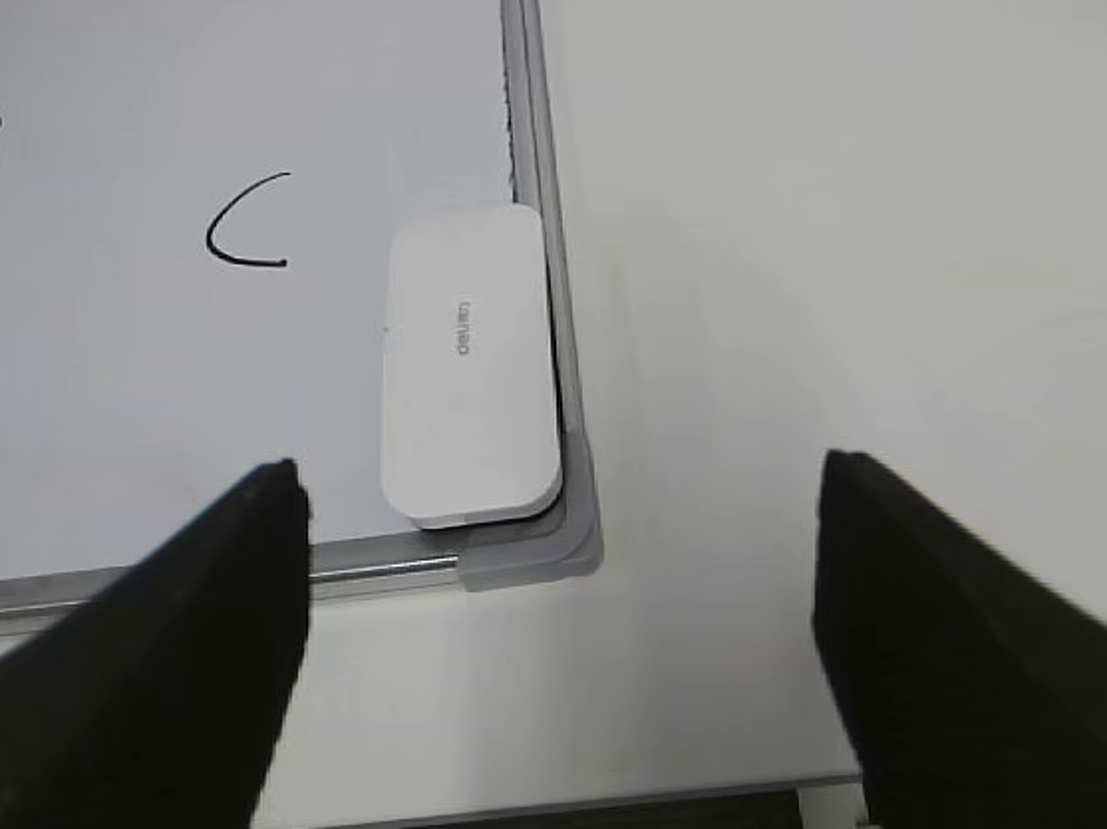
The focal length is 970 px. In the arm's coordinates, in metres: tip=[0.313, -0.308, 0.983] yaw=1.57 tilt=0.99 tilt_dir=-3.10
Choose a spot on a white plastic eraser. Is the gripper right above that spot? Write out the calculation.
White plastic eraser: at (472, 454)
Spot straight below the gripper: (603, 771)
Error right in the image ≈ -0.039 m
Error up in the image ≈ 0.092 m
Image right, in the arm's axes = (cos(yaw), sin(yaw)) = (cos(1.57), sin(1.57)) = (0.001, 1.000)
Image up, in the arm's axes = (-sin(yaw), cos(yaw)) = (-1.000, 0.001)
Move = error right · image right + error up · image up = -0.039 · (0.001, 1.000) + 0.092 · (-1.000, 0.001) = (-0.092, -0.039) m
Target = tip + move = (0.313, -0.308) + (-0.092, -0.039) = (0.221, -0.347) m
Distance to move = √((-0.092)² + (-0.039)²) = 0.100 m
Lined up (within 0.02 m)? 0.100 ≥ 0.02, so no
